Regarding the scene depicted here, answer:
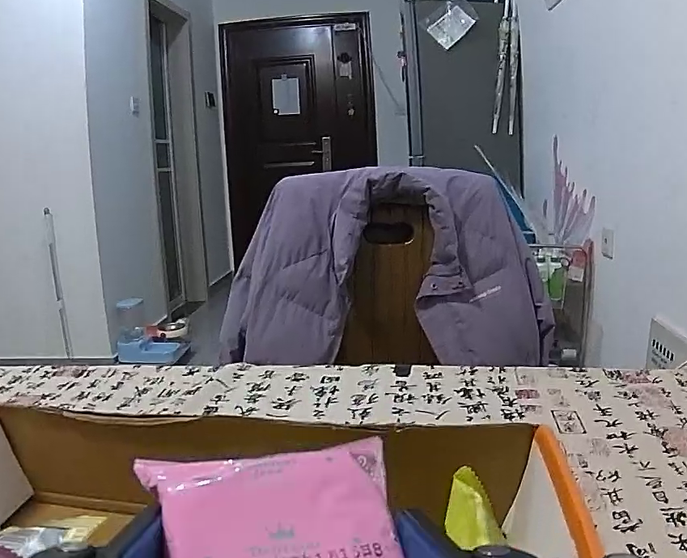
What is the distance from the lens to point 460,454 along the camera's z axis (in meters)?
0.287

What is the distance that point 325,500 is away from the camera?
0.128m

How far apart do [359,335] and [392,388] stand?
0.612 m

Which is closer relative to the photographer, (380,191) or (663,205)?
(380,191)

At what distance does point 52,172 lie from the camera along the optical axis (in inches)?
99.15

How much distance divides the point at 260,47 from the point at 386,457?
4626 mm

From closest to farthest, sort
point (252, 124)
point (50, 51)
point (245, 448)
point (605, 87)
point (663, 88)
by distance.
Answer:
point (245, 448) < point (663, 88) < point (605, 87) < point (50, 51) < point (252, 124)

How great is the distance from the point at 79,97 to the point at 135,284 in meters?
1.046

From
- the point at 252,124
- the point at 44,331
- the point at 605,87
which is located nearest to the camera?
the point at 605,87

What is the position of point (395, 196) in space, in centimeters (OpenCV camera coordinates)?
(9.5, -15.1, 109.2)

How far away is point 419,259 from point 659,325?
0.655 meters

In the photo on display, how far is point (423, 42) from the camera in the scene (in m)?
2.781

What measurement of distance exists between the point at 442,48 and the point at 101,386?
2.654 m

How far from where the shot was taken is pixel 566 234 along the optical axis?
6.946 feet

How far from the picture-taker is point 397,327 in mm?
1109

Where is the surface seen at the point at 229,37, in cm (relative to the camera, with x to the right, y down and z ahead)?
(-84.6, -193.5, 444.4)

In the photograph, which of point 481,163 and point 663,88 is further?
point 481,163

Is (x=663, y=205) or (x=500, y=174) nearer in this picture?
(x=663, y=205)

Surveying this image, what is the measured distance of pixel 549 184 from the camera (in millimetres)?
2352

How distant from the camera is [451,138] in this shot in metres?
2.874

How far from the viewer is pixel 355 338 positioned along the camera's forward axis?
113.5 cm

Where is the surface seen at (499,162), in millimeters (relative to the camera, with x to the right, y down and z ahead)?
(765, -587, 2861)

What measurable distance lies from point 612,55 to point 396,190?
967mm
